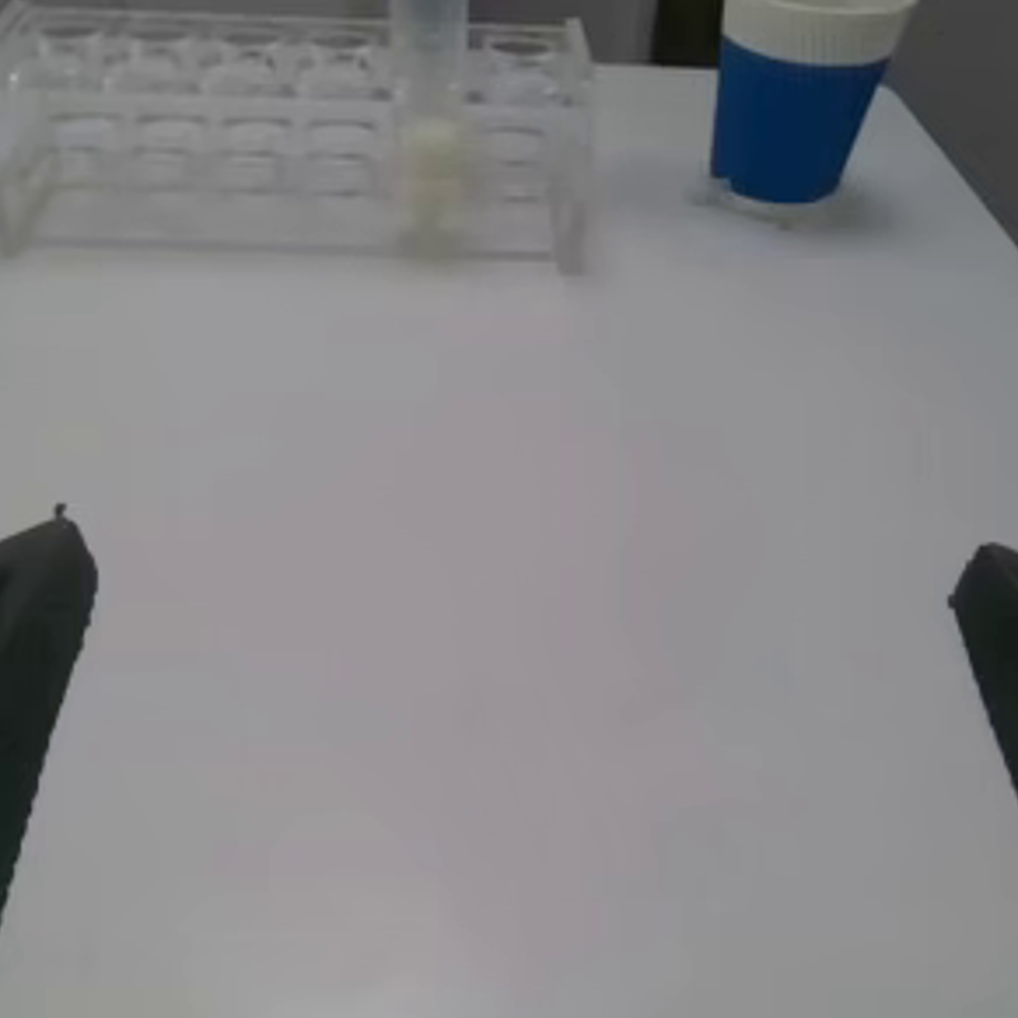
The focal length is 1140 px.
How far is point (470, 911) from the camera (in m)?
0.254
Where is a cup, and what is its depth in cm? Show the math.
Location: (813, 29)
Edge pixels: (718, 85), (871, 99)
Apparent span = √((871 − 718)² + (99 − 85)²) = 154 px
True span ≈ 6.3 cm
Depth = focal length × true span / apparent span = 1140 × 6.3 / 154 = 46.6 cm
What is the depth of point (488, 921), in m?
0.252
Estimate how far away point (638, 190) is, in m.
0.524
